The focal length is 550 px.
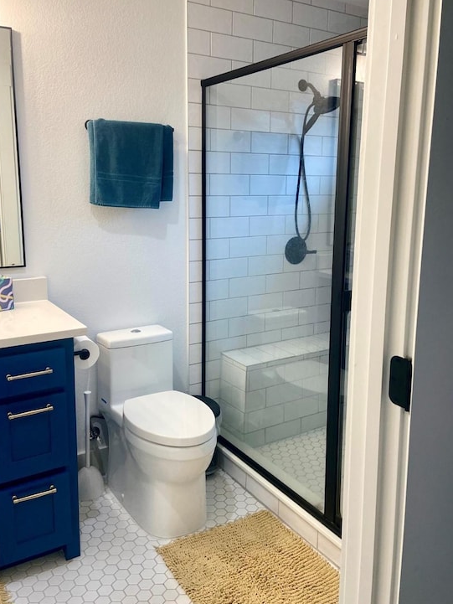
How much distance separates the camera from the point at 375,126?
0.99 metres

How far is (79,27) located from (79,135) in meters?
0.44

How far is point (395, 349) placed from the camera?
1.03 metres

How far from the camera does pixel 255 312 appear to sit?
2610 millimetres

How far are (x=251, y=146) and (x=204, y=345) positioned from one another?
1.03m

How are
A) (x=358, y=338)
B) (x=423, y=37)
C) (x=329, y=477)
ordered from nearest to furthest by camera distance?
(x=423, y=37), (x=358, y=338), (x=329, y=477)

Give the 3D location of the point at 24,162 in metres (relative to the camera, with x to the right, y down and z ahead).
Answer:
(-0.83, -0.57, 2.25)

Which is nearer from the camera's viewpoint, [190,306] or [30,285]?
[30,285]

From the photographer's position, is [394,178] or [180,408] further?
[180,408]

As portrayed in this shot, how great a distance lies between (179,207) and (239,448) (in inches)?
47.6

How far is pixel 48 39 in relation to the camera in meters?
2.21

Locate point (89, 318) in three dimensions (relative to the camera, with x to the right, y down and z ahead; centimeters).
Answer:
(-63, 8, 252)

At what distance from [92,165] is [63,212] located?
0.78 ft

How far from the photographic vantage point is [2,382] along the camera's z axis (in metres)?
1.82

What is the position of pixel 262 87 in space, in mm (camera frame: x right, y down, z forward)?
(156, -929, 2352)

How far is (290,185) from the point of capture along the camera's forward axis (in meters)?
2.35

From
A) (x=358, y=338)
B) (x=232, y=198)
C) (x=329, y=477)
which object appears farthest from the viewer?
(x=232, y=198)

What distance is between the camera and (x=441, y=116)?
2.88ft

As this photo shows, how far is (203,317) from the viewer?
9.28ft

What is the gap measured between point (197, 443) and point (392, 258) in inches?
53.4

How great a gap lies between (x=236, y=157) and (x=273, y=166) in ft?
0.74

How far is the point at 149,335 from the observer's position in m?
2.52
